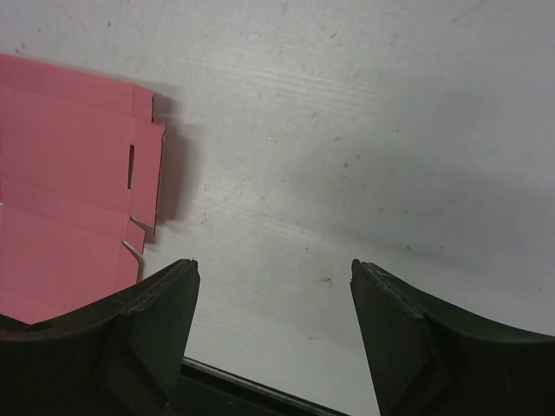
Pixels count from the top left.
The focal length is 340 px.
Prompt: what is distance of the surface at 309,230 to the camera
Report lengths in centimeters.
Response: approximately 24.0 centimeters

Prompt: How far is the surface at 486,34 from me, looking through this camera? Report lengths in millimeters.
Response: approximately 193 millimeters

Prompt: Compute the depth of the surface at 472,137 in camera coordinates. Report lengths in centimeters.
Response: approximately 20.7 centimeters

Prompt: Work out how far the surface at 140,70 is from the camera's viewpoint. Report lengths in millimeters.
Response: approximately 237 millimeters

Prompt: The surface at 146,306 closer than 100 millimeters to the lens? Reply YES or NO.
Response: YES

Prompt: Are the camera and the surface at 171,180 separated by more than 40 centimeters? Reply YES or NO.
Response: NO

